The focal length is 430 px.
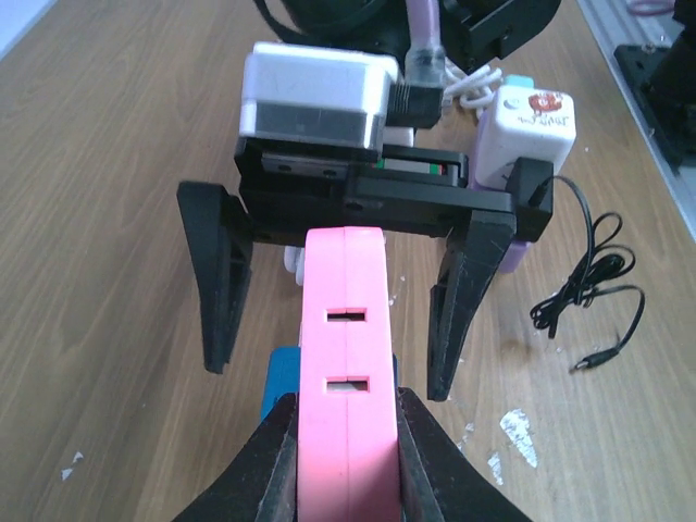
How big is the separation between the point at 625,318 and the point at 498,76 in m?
0.261

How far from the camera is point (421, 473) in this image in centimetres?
6.1

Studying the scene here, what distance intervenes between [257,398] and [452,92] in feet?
1.155

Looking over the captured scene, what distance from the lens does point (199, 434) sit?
0.861 ft

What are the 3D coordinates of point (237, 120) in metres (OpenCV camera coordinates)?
(-0.110, -0.147, 0.430)

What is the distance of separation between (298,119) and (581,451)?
0.864 feet

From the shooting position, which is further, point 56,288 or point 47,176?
point 47,176

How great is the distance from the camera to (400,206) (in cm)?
17.7

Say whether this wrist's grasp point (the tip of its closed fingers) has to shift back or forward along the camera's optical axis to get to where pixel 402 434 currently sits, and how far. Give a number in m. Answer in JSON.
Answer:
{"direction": "back", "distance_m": 0.021}

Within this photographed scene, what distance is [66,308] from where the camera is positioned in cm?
30.9

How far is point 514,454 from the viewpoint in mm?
259

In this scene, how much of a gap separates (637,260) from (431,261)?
16.9 cm

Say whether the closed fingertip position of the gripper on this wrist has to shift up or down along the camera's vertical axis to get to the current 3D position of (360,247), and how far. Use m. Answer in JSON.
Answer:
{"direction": "up", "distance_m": 0.038}

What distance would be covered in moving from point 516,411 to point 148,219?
317 mm

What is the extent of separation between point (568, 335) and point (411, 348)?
0.375 feet

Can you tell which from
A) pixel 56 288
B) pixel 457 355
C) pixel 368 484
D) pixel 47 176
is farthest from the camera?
pixel 47 176

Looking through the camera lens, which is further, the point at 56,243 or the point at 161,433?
the point at 56,243

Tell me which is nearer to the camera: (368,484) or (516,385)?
(368,484)

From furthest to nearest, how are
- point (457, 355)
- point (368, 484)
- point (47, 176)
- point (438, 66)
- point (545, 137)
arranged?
point (47, 176) > point (545, 137) > point (457, 355) > point (438, 66) > point (368, 484)

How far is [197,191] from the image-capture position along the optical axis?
175mm

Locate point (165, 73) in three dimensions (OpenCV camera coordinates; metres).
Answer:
(-0.202, -0.215, 0.474)

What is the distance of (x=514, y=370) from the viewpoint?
0.289 metres

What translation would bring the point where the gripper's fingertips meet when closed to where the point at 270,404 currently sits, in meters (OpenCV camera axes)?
(-0.034, 0.026, 0.090)

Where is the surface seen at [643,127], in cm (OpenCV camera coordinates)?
(30.7, -14.3, 43.6)

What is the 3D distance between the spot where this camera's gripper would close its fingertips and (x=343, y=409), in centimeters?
2.7

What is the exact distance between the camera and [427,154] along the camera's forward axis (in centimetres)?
18.1

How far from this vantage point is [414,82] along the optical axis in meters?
0.124
